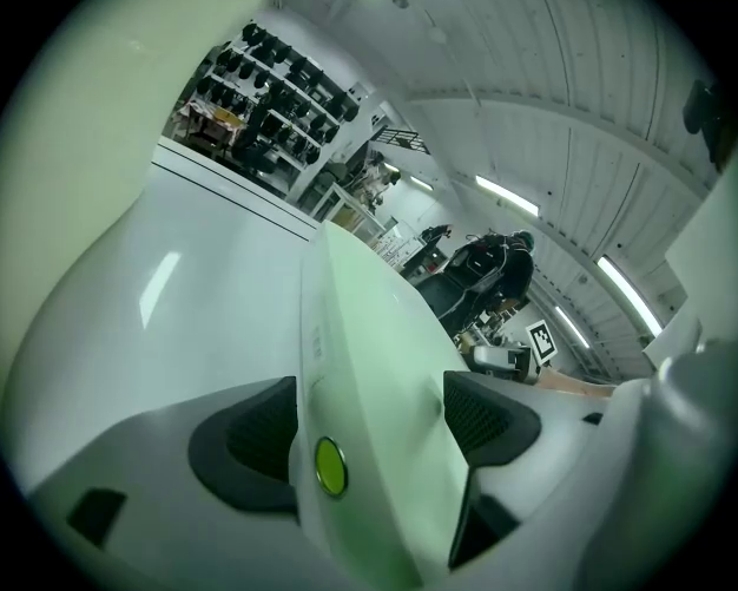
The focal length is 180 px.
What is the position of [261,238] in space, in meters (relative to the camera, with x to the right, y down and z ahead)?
(-0.138, -0.072, 0.202)

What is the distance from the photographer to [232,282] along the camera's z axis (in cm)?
13.5

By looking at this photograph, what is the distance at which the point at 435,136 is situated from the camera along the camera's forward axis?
266.1 cm

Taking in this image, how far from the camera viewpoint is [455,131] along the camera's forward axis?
85.88 inches

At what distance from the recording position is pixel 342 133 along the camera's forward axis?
216.8 centimetres

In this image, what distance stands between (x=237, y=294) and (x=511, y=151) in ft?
10.593

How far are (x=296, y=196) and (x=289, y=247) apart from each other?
3.149 m

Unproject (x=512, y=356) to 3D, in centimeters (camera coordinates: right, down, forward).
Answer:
(19.7, 8.6, 20.0)

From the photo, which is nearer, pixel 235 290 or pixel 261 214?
pixel 235 290

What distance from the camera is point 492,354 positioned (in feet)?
0.642

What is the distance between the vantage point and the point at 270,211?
0.261 metres

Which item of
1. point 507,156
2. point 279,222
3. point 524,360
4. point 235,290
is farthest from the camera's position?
point 507,156

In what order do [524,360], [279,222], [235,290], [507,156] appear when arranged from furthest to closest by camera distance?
[507,156] → [279,222] → [524,360] → [235,290]

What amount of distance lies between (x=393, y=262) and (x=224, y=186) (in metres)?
0.372

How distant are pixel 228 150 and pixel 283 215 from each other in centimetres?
247.5

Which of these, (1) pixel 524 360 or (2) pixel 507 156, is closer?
(1) pixel 524 360

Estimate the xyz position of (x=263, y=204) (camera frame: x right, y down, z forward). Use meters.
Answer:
(-0.180, -0.153, 0.256)

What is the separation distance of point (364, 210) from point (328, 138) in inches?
48.17

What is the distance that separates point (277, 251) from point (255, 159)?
2.344 m

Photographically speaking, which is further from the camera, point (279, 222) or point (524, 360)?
point (279, 222)

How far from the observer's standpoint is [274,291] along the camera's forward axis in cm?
16.8

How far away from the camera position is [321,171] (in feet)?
9.225

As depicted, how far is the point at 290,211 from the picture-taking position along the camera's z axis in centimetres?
32.0
